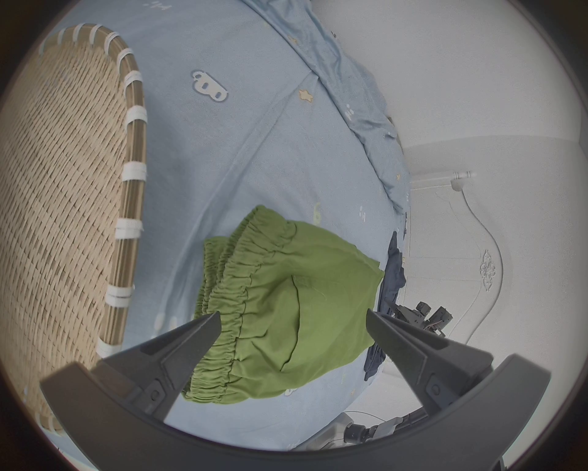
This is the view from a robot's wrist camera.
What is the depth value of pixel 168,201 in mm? 109
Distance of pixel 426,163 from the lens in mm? 1086
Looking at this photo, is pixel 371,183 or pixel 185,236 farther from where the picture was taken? pixel 371,183
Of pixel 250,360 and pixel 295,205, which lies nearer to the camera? pixel 250,360
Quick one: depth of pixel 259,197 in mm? 177
